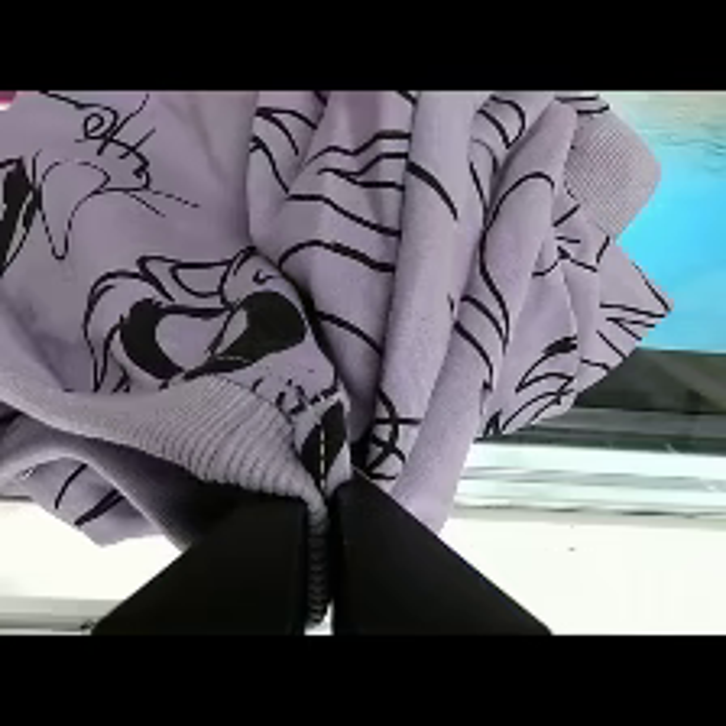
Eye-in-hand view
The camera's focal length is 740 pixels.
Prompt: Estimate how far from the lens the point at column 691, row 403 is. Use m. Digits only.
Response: 0.420

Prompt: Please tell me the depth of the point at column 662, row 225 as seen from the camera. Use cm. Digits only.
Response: 38.2

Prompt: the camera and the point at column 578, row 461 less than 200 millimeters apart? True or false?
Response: false

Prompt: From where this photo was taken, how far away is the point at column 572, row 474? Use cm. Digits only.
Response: 43.3

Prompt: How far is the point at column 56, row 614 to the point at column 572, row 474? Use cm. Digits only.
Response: 31.7

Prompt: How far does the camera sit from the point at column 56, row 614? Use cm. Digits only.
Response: 44.6

